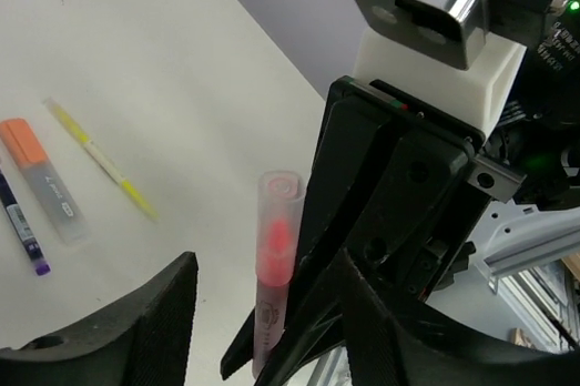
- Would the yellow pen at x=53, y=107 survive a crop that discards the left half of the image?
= no
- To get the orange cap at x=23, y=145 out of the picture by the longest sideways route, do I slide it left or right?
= right
